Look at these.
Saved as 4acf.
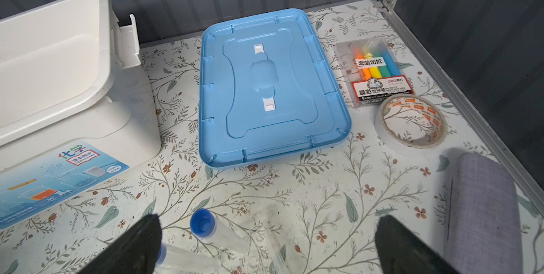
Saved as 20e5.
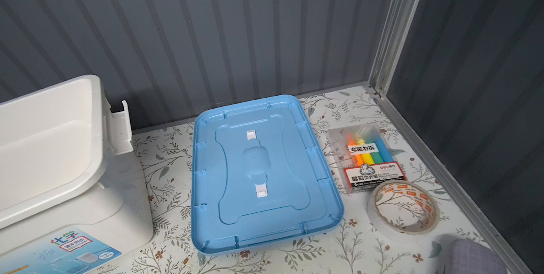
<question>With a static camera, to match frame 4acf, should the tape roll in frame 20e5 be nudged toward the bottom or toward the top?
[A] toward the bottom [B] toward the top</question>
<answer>[B]</answer>
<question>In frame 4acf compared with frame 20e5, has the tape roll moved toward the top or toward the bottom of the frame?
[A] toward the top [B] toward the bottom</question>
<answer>[A]</answer>
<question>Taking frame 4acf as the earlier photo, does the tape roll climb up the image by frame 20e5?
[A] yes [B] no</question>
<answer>[B]</answer>
